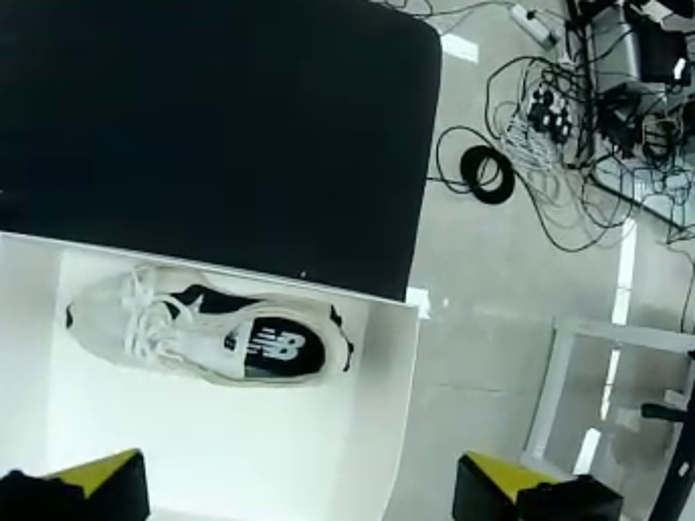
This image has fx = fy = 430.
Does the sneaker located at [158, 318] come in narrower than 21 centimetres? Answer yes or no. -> Yes
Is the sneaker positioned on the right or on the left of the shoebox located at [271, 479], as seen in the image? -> Left
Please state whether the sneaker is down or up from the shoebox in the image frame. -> Up
